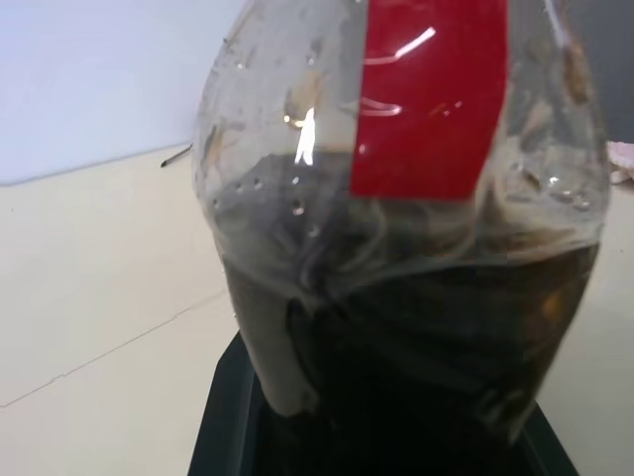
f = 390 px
* **pixel [203, 445] or pixel [84, 352] in front:** pixel [203, 445]
* **pixel [64, 361] z-depth:** 8.2 inches
* **pixel [564, 454] depth (from camera):** 2.4 inches
* **pixel [163, 350] depth value:** 8.3 inches
* **depth of pixel [114, 373]:** 7.8 inches
* **pixel [158, 330] depth:** 8.9 inches
* **true distance pixel [163, 350] to pixel [84, 352]:** 1.8 inches
